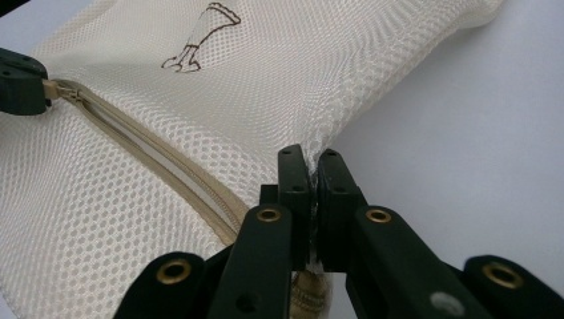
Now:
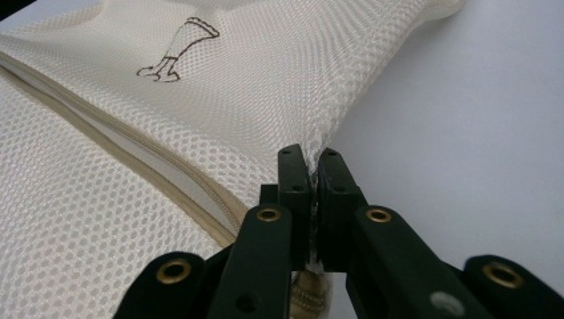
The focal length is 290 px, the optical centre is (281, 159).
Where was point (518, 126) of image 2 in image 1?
out of view
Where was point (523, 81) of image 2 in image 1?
out of view
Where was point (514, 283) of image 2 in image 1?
on the gripper
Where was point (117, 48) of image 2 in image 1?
[146, 36]
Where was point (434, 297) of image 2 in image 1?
on the gripper
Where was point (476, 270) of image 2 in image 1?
on the gripper
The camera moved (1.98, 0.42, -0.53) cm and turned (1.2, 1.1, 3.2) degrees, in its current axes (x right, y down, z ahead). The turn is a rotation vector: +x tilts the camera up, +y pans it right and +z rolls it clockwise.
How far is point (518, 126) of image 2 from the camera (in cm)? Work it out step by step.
Match in image 1: out of view, so can't triangulate
Depth ~ 16.4 cm
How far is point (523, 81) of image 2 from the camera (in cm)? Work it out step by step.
Match in image 1: out of view, so can't triangulate
Depth ~ 18.0 cm
